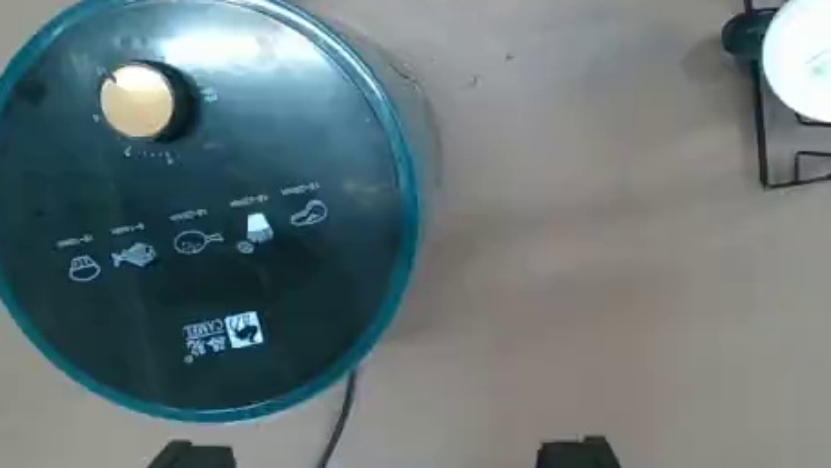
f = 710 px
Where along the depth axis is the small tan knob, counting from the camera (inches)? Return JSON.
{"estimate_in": 11.7}
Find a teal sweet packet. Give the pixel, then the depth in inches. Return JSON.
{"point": null, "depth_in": null}
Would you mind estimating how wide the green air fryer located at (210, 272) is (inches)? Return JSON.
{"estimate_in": 8.3}
